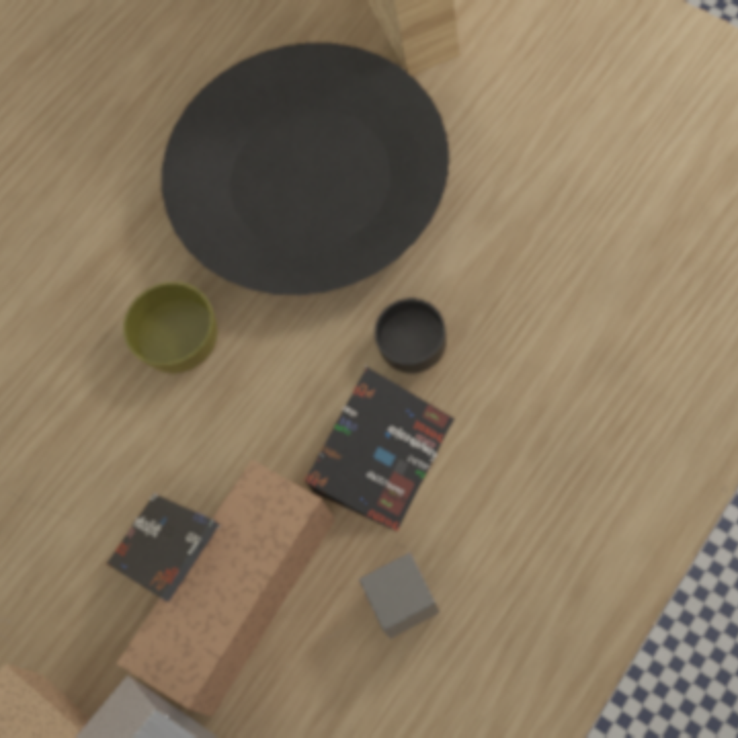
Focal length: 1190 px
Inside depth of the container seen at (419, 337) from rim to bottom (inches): 0.5 inches
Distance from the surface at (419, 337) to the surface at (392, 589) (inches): 5.9 inches
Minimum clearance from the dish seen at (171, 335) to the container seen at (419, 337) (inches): 3.6 inches
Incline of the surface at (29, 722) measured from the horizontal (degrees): 0°
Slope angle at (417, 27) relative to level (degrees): 90°
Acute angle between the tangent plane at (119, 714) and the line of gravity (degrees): 51°
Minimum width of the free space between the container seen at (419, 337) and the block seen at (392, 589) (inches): 4.2 inches
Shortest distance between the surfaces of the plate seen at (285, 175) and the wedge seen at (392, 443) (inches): 2.0 inches
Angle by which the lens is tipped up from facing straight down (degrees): 23°
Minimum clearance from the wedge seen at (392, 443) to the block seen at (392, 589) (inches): 0.8 inches
